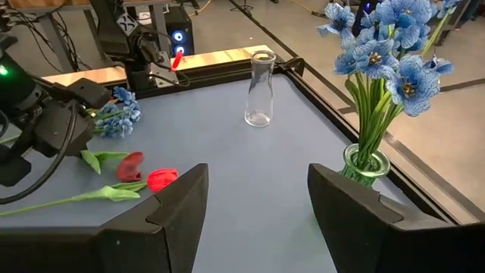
Only counting the approach direction, the red tulip at pixel [129, 174] is forward of the fingertip plane by 24.9 centimetres.
The gripper, to aim squarely at the stem at pixel [68, 200], must move in the image down.
For the TCP to aim directly at the fragile green vase, the required in-plane correction is 12.1 centimetres to the right and 7.8 centimetres down.
The fingertips would draw even with the fragile green vase after a forward move of 13.3 centimetres.
